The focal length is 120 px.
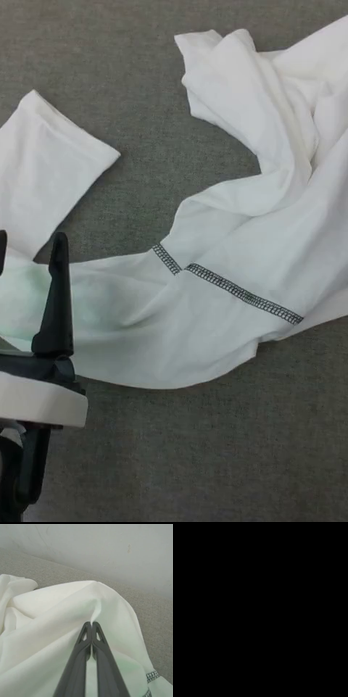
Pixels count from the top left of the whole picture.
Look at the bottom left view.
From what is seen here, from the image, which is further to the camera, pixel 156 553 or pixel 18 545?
pixel 18 545

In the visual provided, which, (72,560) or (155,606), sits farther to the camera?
(72,560)

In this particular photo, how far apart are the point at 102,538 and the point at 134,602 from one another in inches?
6.64

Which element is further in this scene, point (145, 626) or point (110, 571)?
point (110, 571)

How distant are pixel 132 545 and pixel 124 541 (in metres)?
0.019

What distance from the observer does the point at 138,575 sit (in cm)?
30.8

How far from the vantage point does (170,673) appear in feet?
0.458

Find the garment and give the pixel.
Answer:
[47,620]

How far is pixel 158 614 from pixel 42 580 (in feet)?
0.733

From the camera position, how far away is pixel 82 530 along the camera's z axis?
27.1 centimetres

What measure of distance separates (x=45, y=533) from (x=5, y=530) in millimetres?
167

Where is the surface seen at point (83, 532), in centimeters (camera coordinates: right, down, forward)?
(-0.7, -18.3, 27.4)

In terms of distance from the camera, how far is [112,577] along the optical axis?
35.4 centimetres

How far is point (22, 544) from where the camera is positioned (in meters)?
0.402

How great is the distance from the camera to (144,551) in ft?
0.822

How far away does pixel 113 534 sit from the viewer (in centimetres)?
24.9

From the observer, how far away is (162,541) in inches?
8.59

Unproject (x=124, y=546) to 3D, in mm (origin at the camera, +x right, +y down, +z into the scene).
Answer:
(85, -144, 260)
